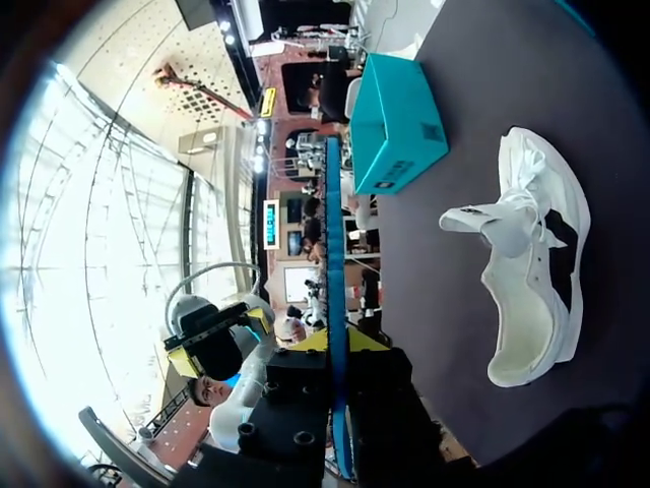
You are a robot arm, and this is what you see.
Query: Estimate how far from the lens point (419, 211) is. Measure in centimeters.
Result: 54.6 cm
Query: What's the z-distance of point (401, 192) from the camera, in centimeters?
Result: 66.1 cm
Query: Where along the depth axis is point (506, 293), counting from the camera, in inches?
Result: 6.6 in
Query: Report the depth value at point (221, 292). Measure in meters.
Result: 6.101 m
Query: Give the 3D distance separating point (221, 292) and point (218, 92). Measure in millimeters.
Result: 6237 mm
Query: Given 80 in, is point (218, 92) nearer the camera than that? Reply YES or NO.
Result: NO
